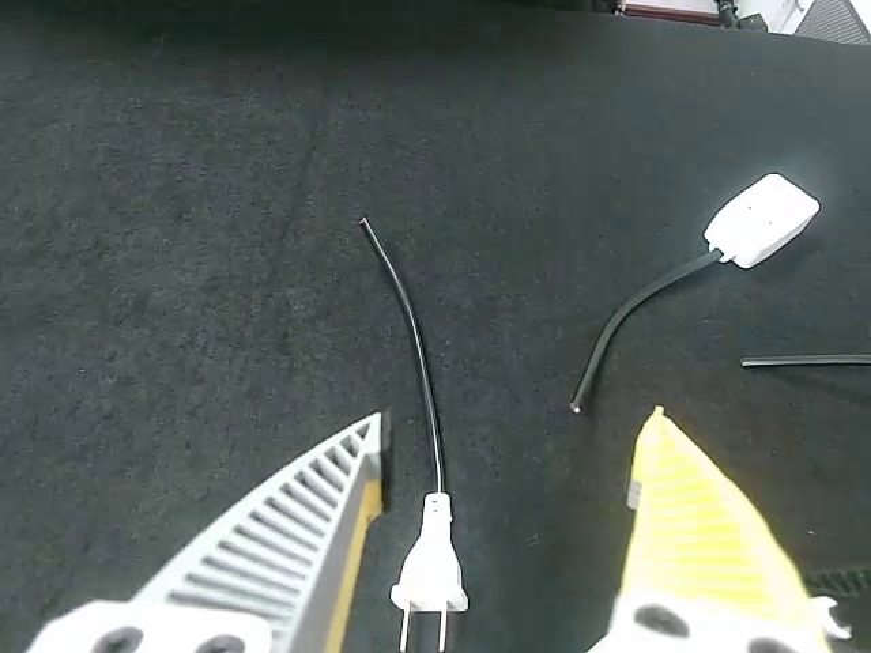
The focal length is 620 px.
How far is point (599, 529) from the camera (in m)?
0.225
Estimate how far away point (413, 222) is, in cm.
28.9
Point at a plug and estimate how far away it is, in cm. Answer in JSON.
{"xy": [430, 577], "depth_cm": 20.1}
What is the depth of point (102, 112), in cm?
31.0
